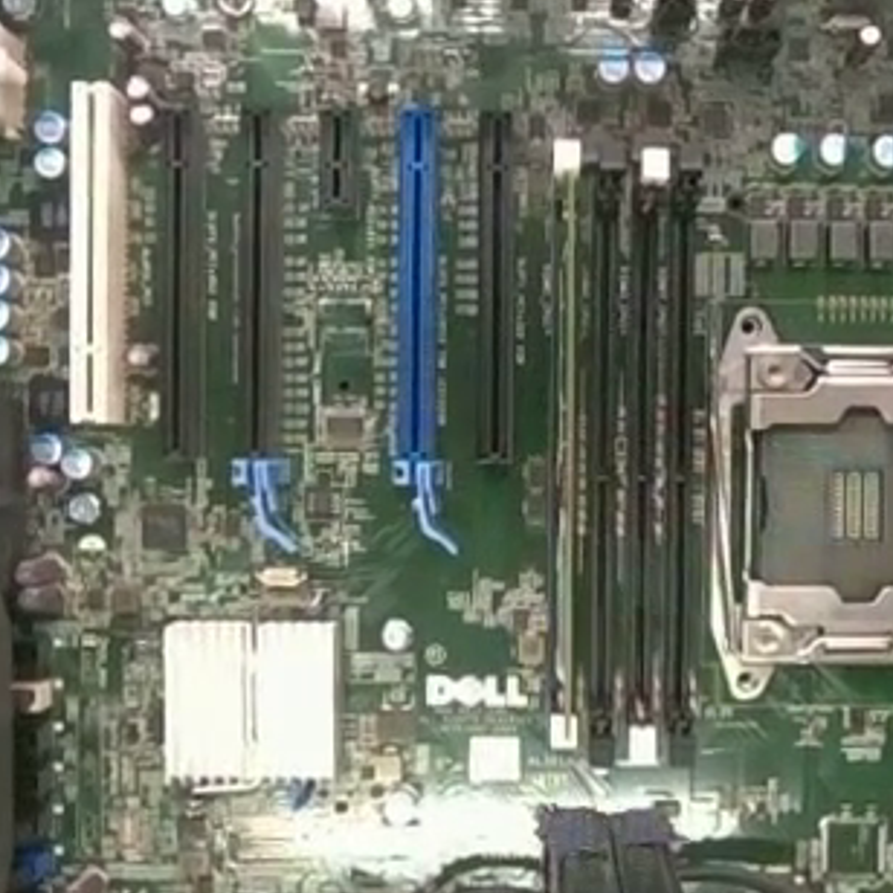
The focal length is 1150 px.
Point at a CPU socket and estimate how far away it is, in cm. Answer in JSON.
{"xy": [856, 453], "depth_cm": 30.4}
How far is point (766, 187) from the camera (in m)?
0.30
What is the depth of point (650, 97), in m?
0.30
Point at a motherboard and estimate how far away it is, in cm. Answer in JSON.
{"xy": [604, 375], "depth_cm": 30.4}
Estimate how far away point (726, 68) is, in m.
0.30
